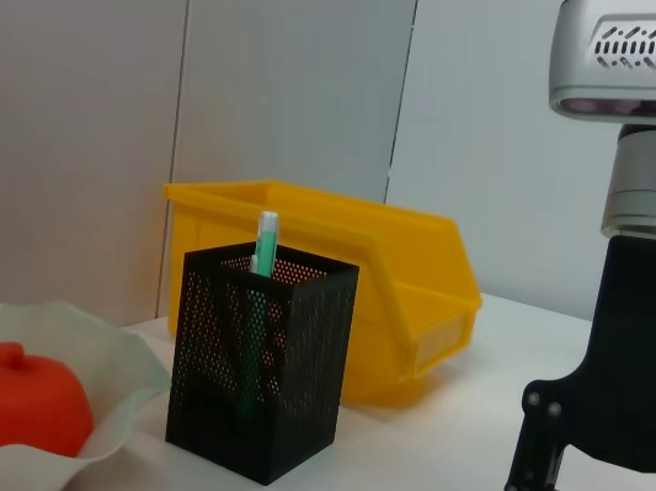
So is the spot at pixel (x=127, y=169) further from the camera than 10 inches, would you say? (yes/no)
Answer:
Yes.
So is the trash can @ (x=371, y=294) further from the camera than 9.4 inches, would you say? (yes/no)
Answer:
Yes.
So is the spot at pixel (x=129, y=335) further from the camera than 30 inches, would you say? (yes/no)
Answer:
No.
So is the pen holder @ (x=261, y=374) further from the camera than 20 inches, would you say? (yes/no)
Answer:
No.
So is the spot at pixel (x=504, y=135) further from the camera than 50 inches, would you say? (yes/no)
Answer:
No.
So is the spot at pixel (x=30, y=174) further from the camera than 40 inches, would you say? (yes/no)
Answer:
No.
